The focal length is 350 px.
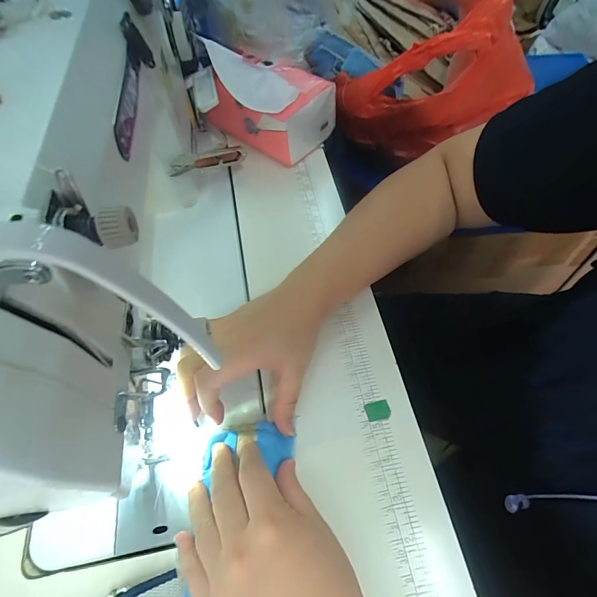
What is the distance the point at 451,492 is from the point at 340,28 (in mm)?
614

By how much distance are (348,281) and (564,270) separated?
0.658 metres

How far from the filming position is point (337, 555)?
0.194 meters

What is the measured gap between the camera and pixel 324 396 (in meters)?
0.291

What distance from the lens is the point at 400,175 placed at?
0.356 meters

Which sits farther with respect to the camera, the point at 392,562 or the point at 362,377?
the point at 362,377

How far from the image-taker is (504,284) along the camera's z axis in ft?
2.401

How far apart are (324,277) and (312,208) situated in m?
0.130

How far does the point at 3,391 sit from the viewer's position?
3.59 inches

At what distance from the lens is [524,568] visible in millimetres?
363

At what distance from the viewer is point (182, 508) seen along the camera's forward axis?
0.254 meters

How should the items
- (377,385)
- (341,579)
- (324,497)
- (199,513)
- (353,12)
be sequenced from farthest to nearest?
1. (353,12)
2. (377,385)
3. (324,497)
4. (199,513)
5. (341,579)

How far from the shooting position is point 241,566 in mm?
181

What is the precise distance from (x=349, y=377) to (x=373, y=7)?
552 millimetres

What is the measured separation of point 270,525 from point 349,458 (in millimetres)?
94

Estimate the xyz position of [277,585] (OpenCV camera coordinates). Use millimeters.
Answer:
(-10, 146, 177)

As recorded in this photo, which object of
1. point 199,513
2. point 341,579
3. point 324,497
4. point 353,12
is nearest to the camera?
point 341,579

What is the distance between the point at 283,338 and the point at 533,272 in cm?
67.5

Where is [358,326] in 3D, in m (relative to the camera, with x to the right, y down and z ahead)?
(0.055, 0.025, 0.321)

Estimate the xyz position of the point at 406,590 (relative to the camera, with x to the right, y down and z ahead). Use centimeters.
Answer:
(7.0, 19.0, 22.8)

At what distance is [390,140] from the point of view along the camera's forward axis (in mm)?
517

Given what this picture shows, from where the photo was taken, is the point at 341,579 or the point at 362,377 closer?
the point at 341,579

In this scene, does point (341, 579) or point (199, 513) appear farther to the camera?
point (199, 513)
